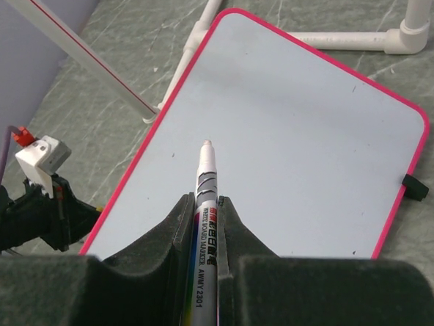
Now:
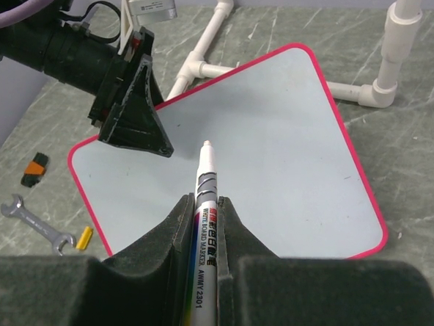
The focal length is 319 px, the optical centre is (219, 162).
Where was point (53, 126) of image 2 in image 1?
[67, 113]
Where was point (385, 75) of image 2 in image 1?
[415, 11]
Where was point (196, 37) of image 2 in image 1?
[203, 6]
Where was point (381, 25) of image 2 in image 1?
out of view
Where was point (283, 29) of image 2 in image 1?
out of view
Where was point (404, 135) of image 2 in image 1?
out of view
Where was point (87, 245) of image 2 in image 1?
hidden
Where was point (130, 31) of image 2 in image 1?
moved
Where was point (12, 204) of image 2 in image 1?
hidden
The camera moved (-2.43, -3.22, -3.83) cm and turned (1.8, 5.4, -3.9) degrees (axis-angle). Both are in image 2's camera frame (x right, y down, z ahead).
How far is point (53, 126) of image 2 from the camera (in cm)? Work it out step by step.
Same point in image 1: (67, 113)
Lens distortion: small
Corrected for the turn = (67, 113) rotated by (-1.8, -5.4, 3.9) degrees = (33, 109)
Shift in x = 33 − 53 = -20 px
Pixels from centre = 33 − 219 = -186 px
Depth = (focal length × move right − pixels from centre × move ahead) ÷ shift = (319 × (-2.43) − (-186) × (-3.83)) ÷ (-20) = (-775.17 − 712.38) ÷ (-20) = -1487.55 ÷ (-20) = 74.4 cm
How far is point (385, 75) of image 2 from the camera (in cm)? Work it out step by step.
Same point in image 1: (415, 11)
Lens distortion: small
Corrected for the turn = (415, 11) rotated by (-1.8, -5.4, 3.9) degrees = (382, 42)
Shift in y = 42 − 75 = -33 px
Pixels from centre = 42 − 162 = -120 px
Depth = (focal length × move down − pixels from centre × move ahead) ÷ shift = (319 × (-3.22) − (-120) × (-3.83)) ÷ (-33) = (-1027.18 − 459.6) ÷ (-33) = -1486.78 ÷ (-33) = 45.1 cm
